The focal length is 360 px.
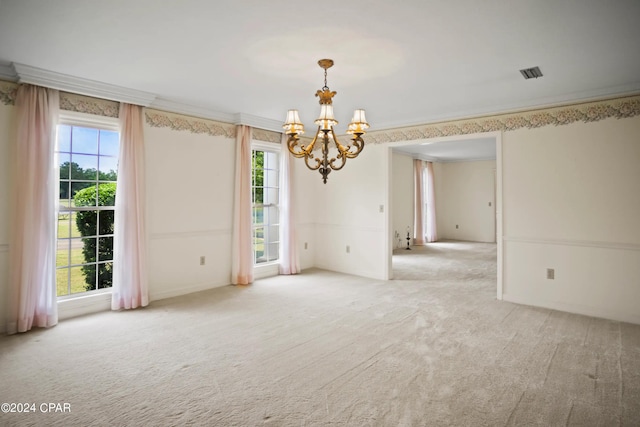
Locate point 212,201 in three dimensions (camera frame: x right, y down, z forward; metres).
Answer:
(-1.68, -0.19, 5.57)

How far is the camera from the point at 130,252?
450 cm

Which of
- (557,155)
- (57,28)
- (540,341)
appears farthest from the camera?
(557,155)

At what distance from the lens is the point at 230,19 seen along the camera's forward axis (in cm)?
261

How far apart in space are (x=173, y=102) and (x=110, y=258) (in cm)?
225

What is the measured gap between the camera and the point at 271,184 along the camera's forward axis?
6.60 m

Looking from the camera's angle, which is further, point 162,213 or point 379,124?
point 379,124

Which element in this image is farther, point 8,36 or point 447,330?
point 447,330

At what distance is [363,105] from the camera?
4.96m

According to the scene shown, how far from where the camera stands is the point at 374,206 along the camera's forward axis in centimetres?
643

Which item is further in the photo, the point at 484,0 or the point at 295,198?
the point at 295,198

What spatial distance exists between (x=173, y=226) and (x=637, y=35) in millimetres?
5368

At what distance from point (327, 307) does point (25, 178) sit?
3666 mm

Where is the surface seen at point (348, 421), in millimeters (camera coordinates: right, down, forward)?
(182, 1329, 2285)

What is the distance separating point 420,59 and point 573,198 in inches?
110

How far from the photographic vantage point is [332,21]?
261 cm

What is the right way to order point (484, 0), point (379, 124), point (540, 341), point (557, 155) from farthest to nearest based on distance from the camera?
1. point (379, 124)
2. point (557, 155)
3. point (540, 341)
4. point (484, 0)

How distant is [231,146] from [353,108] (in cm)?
208

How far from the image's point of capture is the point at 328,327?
12.9 ft

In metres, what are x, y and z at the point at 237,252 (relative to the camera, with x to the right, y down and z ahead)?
(-1.33, 0.63, 5.75)

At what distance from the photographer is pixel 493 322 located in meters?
4.11

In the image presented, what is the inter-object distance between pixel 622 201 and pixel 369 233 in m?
3.55

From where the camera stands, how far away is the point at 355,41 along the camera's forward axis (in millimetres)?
2941
